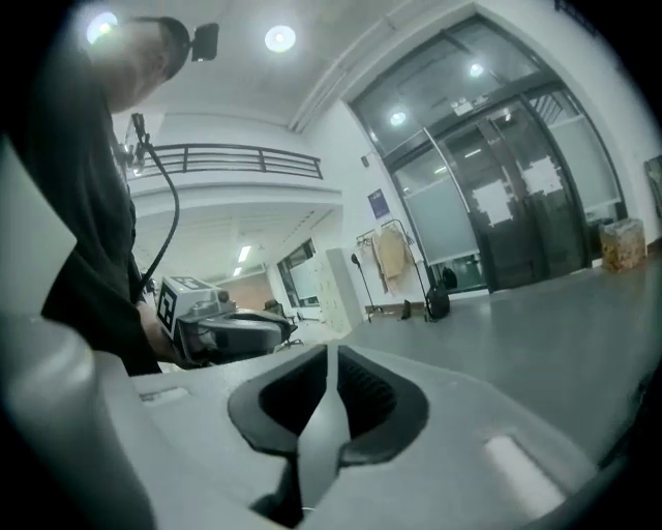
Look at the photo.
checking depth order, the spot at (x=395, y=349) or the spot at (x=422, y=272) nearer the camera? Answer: The spot at (x=395, y=349)
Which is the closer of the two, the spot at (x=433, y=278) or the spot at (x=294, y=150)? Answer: The spot at (x=433, y=278)
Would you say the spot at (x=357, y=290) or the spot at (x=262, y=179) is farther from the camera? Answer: The spot at (x=357, y=290)
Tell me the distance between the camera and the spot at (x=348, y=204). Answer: 2.90 m
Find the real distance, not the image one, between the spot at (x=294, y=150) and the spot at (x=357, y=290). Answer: 3.22 m
